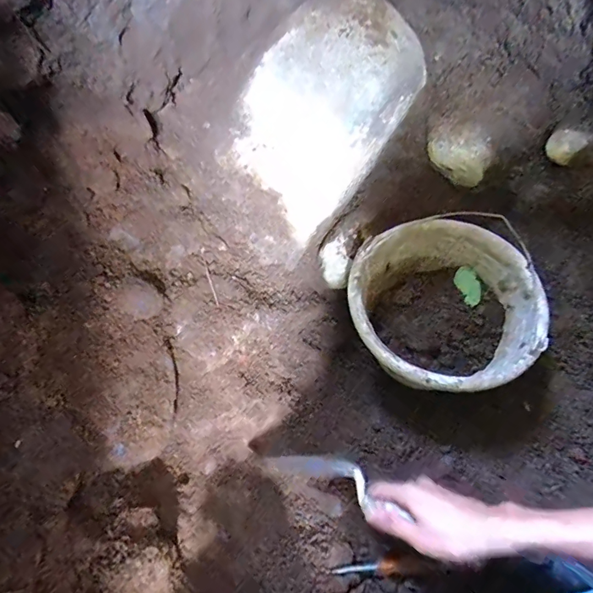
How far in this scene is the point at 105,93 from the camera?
0.512 meters

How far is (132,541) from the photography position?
17.31 inches

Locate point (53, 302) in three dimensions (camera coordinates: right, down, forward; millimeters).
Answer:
(-267, 7, 467)

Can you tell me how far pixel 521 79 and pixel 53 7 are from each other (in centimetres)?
60.6

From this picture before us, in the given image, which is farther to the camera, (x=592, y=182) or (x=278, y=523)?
(x=592, y=182)

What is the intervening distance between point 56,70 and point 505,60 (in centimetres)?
61.1

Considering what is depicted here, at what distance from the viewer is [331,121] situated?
22.54 inches

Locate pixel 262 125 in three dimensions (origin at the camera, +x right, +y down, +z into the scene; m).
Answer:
(-0.050, -0.251, 0.623)

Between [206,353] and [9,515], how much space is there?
0.256 meters

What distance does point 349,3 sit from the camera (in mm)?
569

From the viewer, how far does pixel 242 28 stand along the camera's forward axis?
2.083 feet

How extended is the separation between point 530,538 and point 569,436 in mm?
234

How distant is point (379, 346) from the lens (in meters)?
0.527

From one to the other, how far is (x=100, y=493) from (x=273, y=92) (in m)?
0.557

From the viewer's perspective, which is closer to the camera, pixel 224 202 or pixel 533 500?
pixel 533 500

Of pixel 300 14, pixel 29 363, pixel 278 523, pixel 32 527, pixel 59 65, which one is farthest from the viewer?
pixel 300 14

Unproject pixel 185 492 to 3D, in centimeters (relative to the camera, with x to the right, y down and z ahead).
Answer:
(-13.8, 24.5, 53.1)

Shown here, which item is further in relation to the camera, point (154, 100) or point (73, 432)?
point (154, 100)

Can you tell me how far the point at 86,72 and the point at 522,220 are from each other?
64.7 cm

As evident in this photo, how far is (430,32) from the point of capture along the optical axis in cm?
67.8

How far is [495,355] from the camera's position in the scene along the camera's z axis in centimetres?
59.7

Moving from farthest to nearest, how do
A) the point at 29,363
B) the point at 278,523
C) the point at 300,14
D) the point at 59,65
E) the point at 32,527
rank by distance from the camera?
the point at 300,14, the point at 278,523, the point at 59,65, the point at 29,363, the point at 32,527

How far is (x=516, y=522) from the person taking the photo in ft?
1.328
